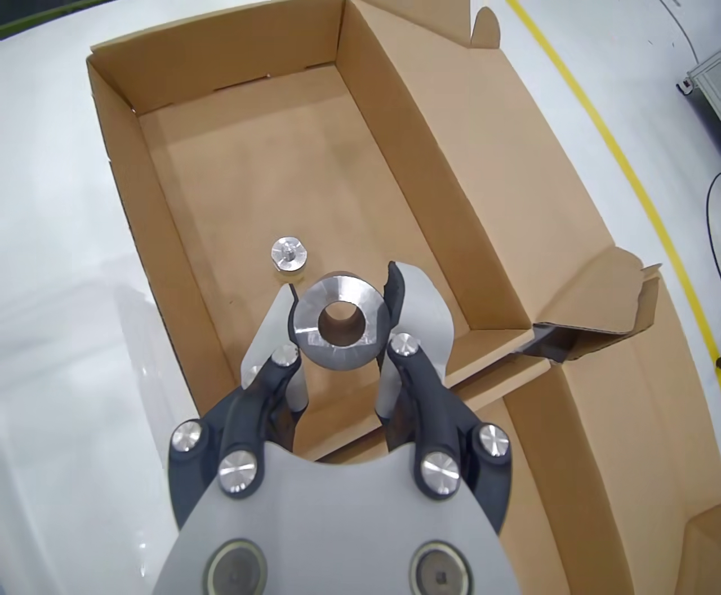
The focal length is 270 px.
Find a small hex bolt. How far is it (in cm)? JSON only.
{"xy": [289, 254], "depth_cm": 18.9}
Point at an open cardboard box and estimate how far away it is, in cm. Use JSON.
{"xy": [186, 169], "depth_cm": 23.6}
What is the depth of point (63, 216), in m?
0.219
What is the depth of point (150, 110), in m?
0.241
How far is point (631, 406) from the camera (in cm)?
23.0
